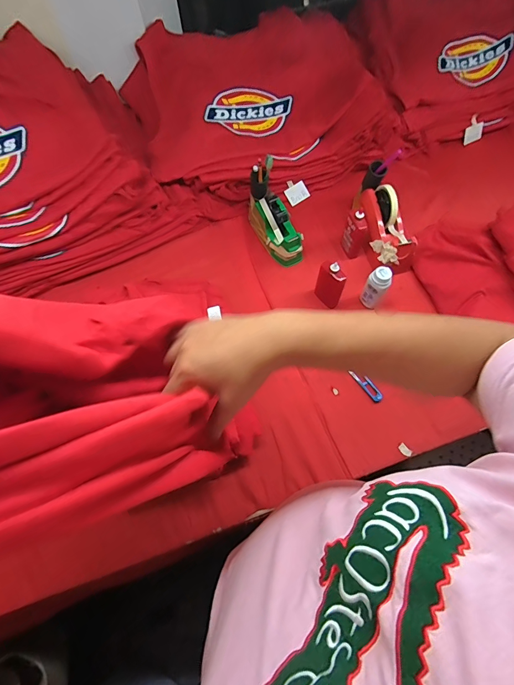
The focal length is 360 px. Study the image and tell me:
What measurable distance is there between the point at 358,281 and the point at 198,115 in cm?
52.6

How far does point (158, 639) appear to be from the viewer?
0.950 m

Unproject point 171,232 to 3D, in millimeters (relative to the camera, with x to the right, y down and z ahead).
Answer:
(-197, -255, 827)

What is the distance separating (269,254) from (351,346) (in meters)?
0.531

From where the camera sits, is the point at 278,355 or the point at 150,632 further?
the point at 150,632

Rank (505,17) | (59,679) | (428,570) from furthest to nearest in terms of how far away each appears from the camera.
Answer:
(505,17), (59,679), (428,570)

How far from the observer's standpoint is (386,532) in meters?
0.251

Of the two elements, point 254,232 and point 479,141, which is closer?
point 254,232

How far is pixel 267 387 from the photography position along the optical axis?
0.679m

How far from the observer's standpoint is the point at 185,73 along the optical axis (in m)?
0.863

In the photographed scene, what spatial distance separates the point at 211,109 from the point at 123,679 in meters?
1.368

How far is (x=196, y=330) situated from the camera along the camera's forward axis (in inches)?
15.09

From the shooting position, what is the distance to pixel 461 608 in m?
0.187

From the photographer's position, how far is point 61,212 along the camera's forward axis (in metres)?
0.727

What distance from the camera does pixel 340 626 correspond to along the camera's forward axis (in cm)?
23.1

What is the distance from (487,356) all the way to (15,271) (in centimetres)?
83.4

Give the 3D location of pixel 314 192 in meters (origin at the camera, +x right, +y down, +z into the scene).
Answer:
(0.146, -0.378, 0.902)

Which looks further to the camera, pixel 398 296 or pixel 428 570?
pixel 398 296

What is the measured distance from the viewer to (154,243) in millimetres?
827

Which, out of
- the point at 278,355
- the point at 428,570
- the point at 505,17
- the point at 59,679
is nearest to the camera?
the point at 428,570

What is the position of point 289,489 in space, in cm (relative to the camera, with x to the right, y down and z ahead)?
(5.7, 25.4, 62.0)

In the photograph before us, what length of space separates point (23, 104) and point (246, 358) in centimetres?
76.7

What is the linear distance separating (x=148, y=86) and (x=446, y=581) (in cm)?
110.1
